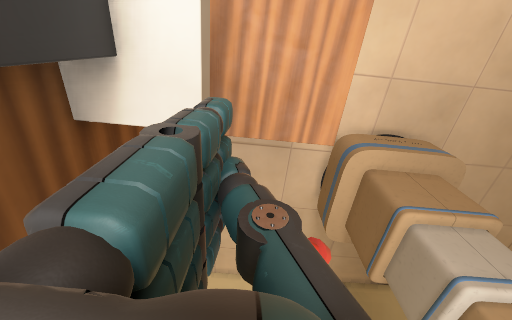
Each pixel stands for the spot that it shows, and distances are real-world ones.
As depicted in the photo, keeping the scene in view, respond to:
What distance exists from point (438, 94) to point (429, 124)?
5.31 inches

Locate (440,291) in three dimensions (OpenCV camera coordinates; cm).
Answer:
(46.6, 33.2, 57.1)

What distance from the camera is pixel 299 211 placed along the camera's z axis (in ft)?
4.188

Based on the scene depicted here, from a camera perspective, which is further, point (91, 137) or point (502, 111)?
point (502, 111)

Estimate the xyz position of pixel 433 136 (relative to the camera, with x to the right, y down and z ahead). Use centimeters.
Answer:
(83.5, -11.1, 106.2)

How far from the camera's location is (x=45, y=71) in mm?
209

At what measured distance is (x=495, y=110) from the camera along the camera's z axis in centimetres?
100.3

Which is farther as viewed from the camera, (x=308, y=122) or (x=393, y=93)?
(x=393, y=93)

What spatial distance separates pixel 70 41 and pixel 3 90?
72 millimetres

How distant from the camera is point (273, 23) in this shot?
457mm

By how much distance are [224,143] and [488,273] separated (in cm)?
76.3

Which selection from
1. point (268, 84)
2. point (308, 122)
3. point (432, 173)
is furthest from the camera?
point (432, 173)

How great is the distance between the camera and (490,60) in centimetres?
91.1

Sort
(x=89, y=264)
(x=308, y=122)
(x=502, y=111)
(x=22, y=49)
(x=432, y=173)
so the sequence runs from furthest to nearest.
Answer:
(x=502, y=111)
(x=432, y=173)
(x=308, y=122)
(x=22, y=49)
(x=89, y=264)

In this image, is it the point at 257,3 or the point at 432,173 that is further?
the point at 432,173

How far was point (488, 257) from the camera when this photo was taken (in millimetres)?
598

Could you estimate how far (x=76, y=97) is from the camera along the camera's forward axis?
0.236m

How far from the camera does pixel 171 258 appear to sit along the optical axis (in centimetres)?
7.6

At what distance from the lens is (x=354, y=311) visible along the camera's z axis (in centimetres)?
7.4

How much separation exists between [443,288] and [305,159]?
68.5 cm

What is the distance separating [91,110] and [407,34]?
1.078 m

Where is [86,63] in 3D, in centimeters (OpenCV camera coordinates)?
(-16.6, -9.4, 22.1)

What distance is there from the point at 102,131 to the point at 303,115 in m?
0.407
